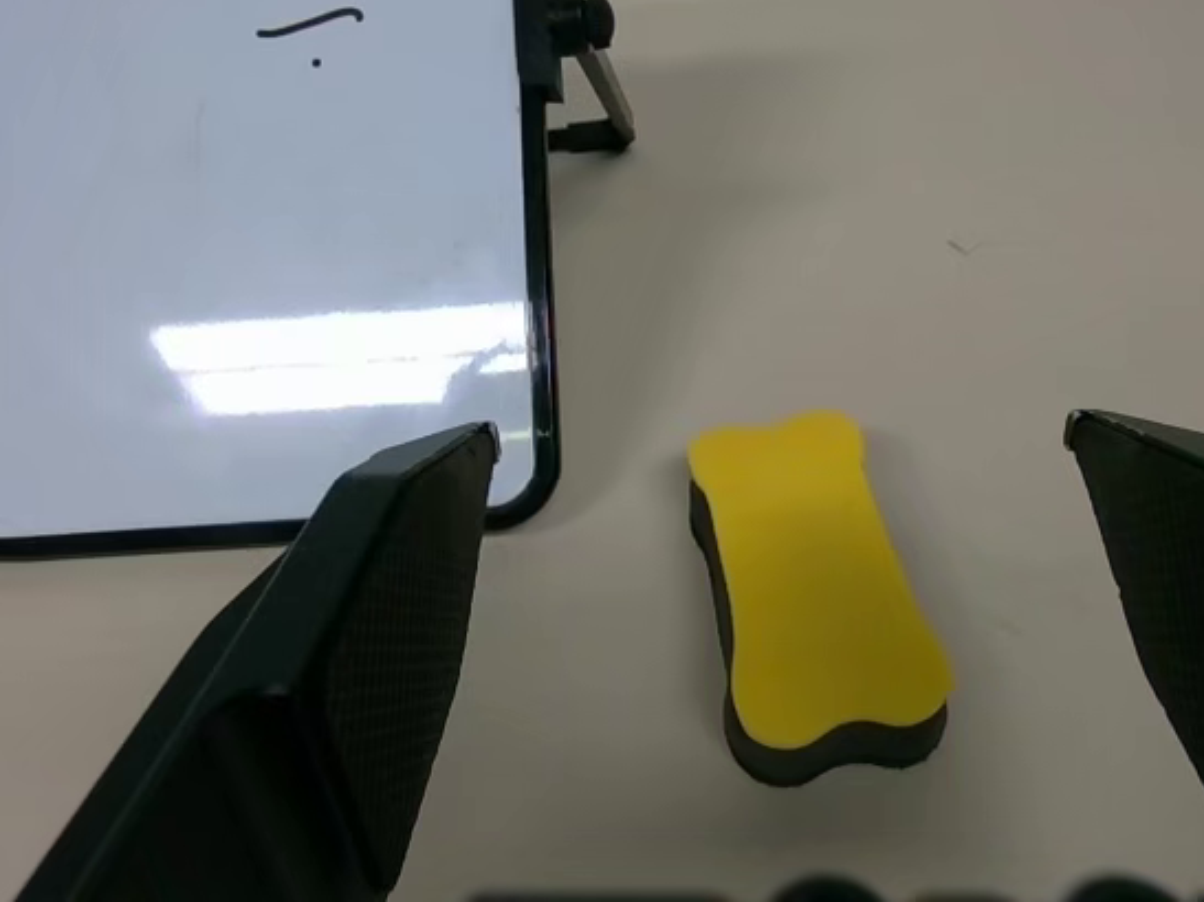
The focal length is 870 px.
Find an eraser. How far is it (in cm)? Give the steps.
Position in the image: (815, 592)
Opposite edges: (789, 418), (849, 765)
Span in pixels = √((849 − 789)² + (765 − 418)²) = 352 px
True span ≈ 6.7 cm
Distance from the camera = focal length × true span ÷ span in pixels = 870 × 6.7 ÷ 352 = 16.6 cm
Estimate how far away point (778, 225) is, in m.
0.26
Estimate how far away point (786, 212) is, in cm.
26.2
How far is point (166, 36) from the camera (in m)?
0.20
